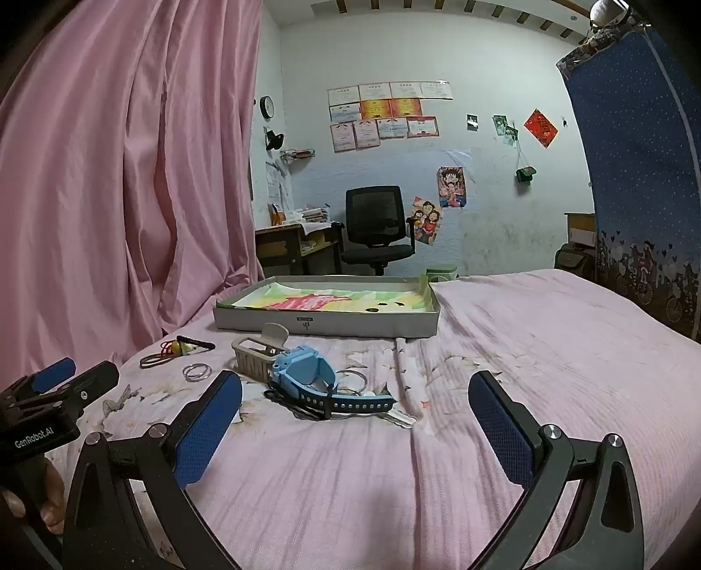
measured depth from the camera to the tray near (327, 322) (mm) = 360
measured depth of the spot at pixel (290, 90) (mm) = 2007
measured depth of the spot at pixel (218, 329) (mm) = 398
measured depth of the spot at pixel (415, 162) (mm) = 2081
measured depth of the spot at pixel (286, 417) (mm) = 192
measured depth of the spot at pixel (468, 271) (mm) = 2251
